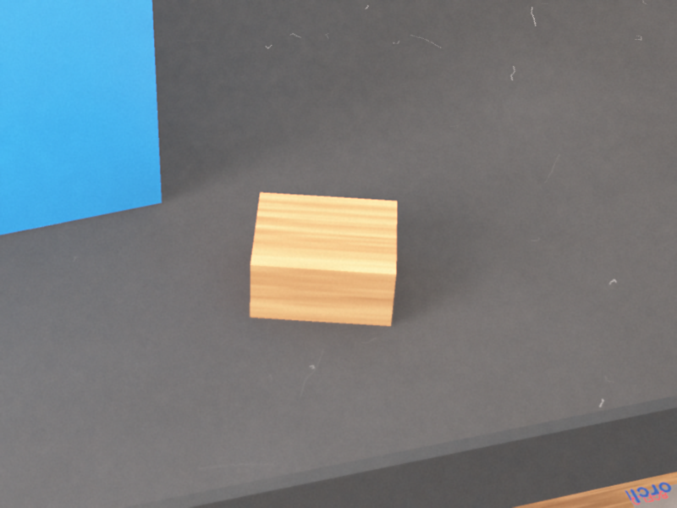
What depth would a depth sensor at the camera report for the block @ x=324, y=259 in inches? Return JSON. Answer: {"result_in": 13.1}
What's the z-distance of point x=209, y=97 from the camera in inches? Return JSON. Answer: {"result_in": 16.2}
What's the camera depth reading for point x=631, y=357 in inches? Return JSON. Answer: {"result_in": 13.3}
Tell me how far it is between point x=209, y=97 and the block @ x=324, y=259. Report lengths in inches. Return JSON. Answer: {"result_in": 3.9}
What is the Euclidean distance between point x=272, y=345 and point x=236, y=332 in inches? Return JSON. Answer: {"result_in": 0.4}
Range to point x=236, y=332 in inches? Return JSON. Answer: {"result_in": 13.3}
